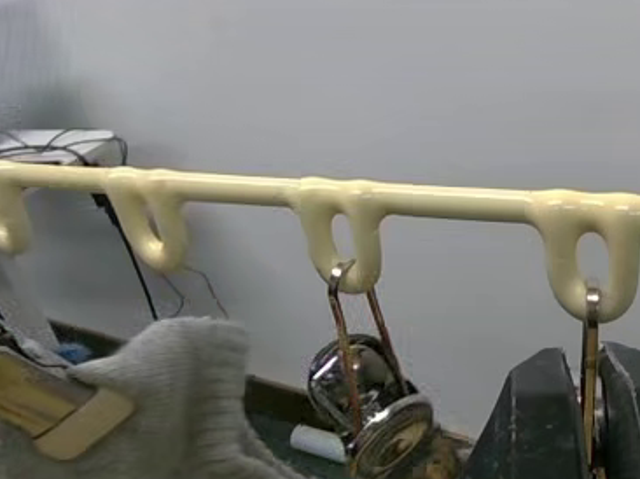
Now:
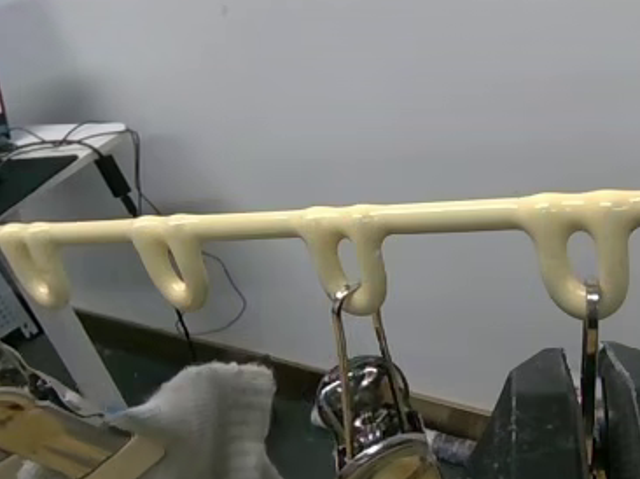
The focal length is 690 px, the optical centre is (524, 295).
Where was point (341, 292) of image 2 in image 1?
moved
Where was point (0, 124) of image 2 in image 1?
out of view
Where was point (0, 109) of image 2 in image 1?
out of view
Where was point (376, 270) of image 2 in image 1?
moved
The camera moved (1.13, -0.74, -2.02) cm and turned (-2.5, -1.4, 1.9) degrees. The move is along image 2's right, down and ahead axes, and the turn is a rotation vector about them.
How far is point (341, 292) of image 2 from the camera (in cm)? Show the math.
In image 1: it moved, so can't triangulate
Depth ≈ 13.8 cm
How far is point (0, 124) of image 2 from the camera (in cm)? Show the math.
In image 1: out of view, so can't triangulate
Depth ≈ 106.5 cm
